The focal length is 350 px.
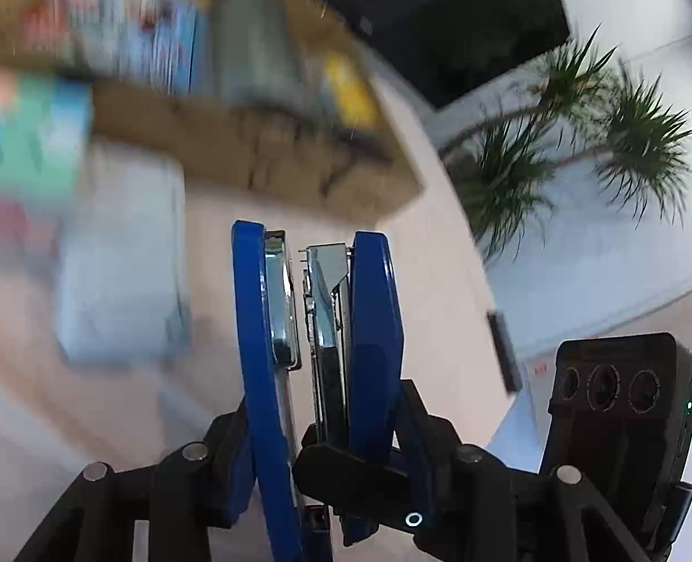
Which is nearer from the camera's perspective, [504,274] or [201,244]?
[201,244]

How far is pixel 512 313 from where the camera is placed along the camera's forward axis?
1.726m

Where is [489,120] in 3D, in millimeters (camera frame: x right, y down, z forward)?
(649, -720, 1343)

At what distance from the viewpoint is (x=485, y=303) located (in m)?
0.721

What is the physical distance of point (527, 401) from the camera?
5.480 feet

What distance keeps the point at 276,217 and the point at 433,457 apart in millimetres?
241

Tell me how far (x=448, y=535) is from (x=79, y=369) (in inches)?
6.58

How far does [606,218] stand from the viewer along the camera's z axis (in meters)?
1.385

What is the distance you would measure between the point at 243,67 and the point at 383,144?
0.450 ft

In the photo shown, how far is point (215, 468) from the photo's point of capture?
70 millimetres

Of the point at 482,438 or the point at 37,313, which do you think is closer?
the point at 37,313

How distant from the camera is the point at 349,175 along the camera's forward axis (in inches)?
10.46

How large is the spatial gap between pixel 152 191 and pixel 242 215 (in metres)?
0.103

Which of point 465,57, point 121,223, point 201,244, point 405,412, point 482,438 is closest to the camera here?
point 405,412

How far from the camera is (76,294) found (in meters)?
0.109

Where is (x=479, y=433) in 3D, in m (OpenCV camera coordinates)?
(0.212, 0.236, 0.478)

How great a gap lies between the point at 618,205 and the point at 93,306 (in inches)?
77.97

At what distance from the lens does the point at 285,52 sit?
0.229 m

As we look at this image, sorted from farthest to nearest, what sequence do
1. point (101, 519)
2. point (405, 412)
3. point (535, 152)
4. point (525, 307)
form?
point (525, 307) > point (535, 152) > point (405, 412) > point (101, 519)

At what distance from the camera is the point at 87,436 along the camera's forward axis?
0.383 ft

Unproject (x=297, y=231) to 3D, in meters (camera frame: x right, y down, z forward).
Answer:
(-0.042, -0.044, 0.299)

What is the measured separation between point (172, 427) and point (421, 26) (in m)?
1.182

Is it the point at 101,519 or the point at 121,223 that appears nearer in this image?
the point at 101,519
